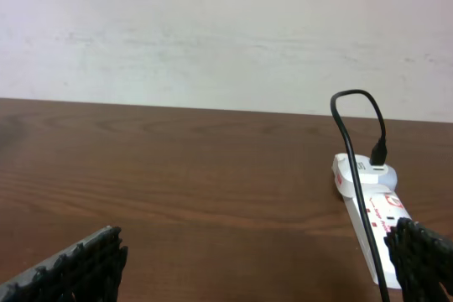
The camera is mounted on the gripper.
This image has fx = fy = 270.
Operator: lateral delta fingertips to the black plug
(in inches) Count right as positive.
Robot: +6.3
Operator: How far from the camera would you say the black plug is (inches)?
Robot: 13.3
